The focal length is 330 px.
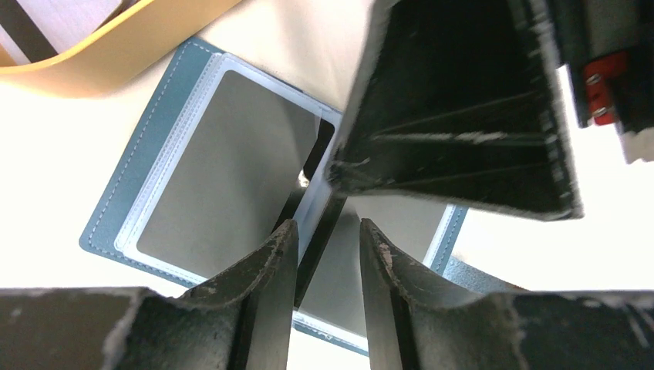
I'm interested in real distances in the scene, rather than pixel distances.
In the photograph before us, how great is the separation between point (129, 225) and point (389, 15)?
0.13m

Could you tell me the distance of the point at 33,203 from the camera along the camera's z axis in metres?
0.14

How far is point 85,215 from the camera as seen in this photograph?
14.3 centimetres

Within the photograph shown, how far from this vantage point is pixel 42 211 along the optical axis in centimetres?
14.0

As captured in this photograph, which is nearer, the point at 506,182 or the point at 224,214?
the point at 506,182

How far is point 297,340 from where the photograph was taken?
0.16 meters

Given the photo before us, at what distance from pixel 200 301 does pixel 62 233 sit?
118 millimetres

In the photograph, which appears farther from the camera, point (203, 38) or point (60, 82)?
point (203, 38)

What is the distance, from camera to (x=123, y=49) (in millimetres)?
118

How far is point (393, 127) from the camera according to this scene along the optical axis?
9.6 centimetres

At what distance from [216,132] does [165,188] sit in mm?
32

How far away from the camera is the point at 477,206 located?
92 mm

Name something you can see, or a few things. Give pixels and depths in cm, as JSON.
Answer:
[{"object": "card holder", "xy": [200, 193], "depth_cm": 14.5}]

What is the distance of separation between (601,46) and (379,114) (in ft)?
0.17

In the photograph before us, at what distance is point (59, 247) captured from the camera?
0.14 meters

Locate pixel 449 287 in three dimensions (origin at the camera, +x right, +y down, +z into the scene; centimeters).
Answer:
(2.6, 2.3, 7.5)

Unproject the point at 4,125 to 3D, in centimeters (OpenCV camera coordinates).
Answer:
(-13.6, -2.5, 13.7)

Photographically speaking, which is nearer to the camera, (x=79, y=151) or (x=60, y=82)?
(x=60, y=82)
